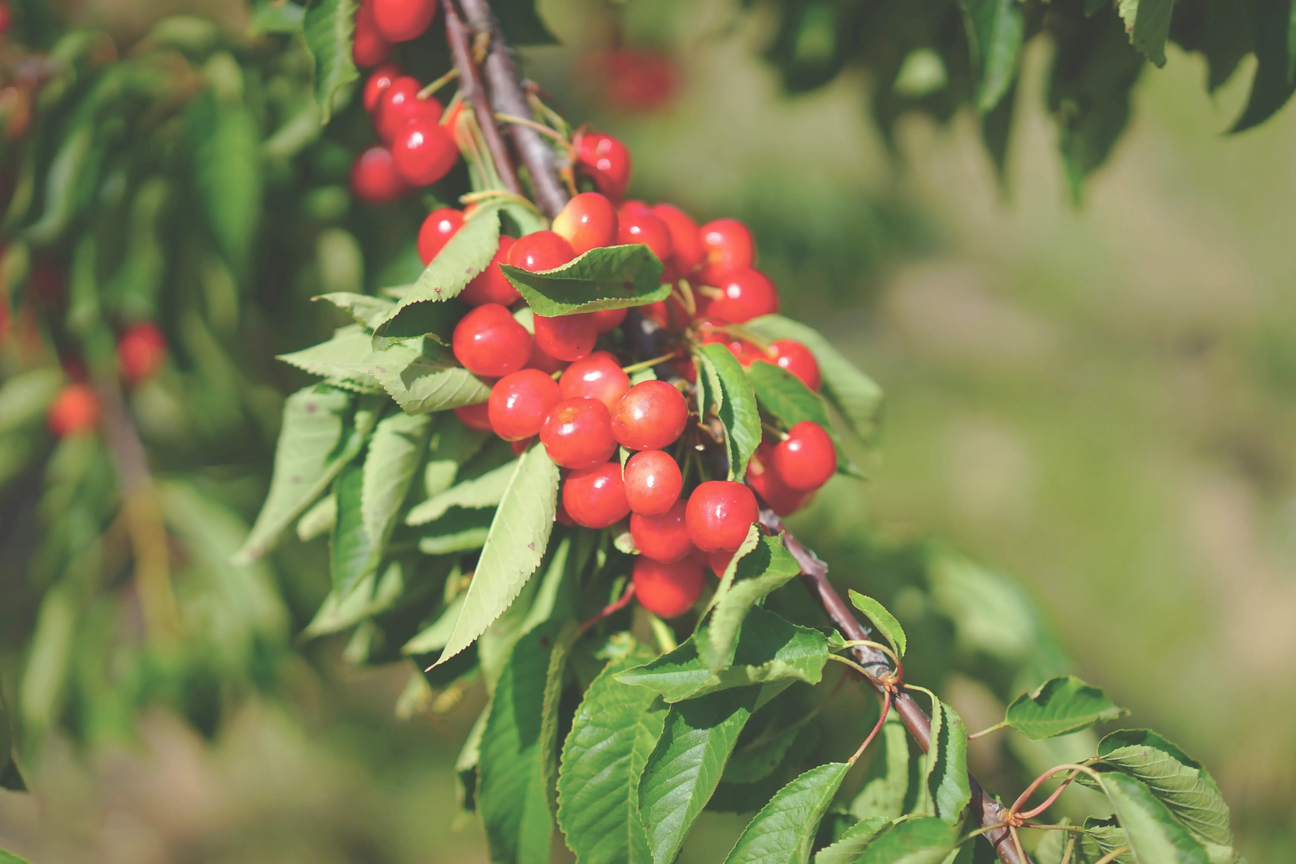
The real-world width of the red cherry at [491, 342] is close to 0.8 in.
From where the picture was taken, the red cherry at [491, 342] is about 10.7 in away.
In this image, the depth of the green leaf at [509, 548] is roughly 10.4 in.
